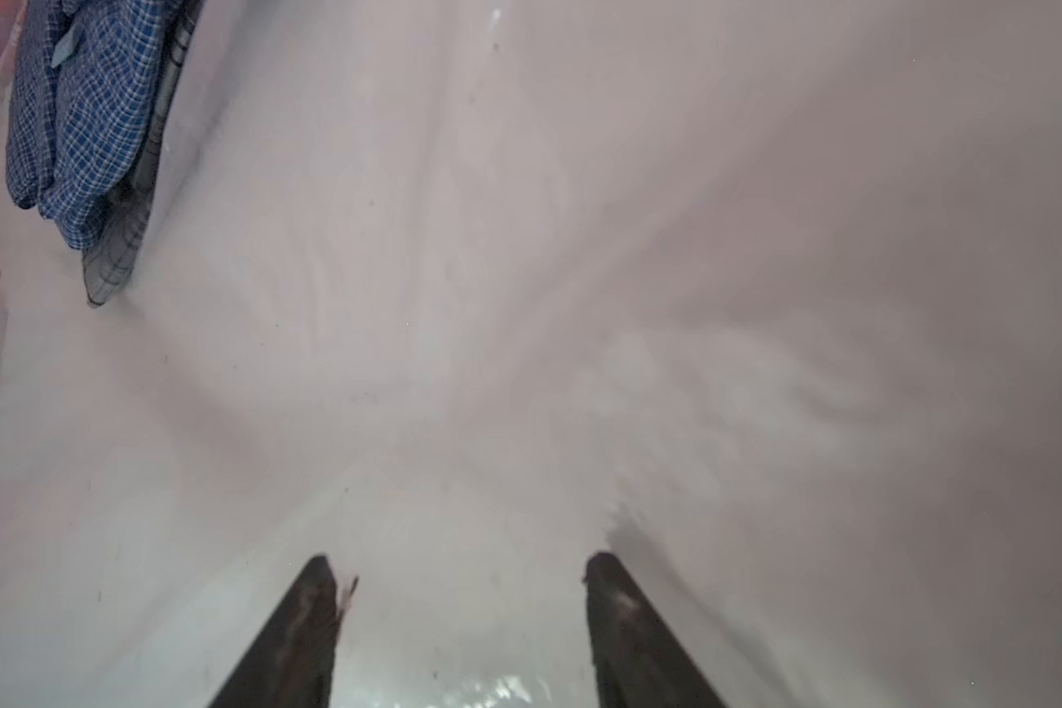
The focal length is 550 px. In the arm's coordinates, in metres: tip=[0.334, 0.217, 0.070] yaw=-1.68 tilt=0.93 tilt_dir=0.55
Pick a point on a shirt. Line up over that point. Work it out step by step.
Shirt: at (99, 39)
Where the gripper would land: (612, 532)
Offset right in the image ≈ -0.270 m
Offset up in the image ≈ 0.216 m
Image right, in the arm's axes = (cos(yaw), sin(yaw)) = (cos(-1.68), sin(-1.68)) = (-0.109, -0.994)
Image up, in the arm's axes = (-sin(yaw), cos(yaw)) = (0.994, -0.109)
Move = offset right * image right + offset up * image up = -0.270 * (-0.109, -0.994) + 0.216 * (0.994, -0.109) = (0.244, 0.245) m
New position = tip + move = (0.334, 0.217) + (0.244, 0.245) = (0.578, 0.462) m
Distance to move = sqrt(0.244^2 + 0.245^2) = 0.346 m
Lined up before moving (within 0.02 m)? 0.346 >= 0.02, so no
